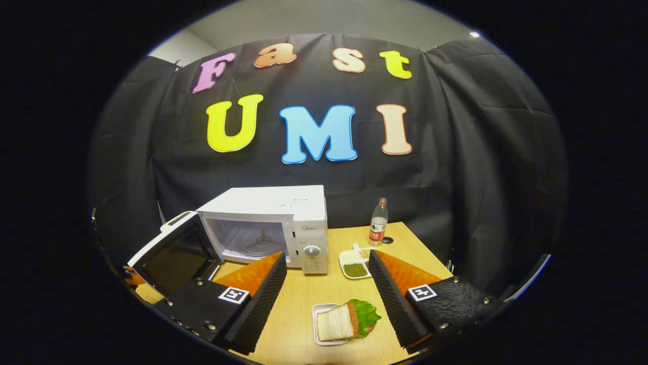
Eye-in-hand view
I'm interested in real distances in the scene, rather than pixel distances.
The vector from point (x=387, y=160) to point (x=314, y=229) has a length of 0.527 m.
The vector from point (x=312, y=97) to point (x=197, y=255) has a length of 0.826 m.
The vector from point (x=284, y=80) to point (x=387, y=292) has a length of 0.857 m.
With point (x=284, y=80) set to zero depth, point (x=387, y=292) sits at -0.510 m.
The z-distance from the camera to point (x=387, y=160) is 0.711 m.
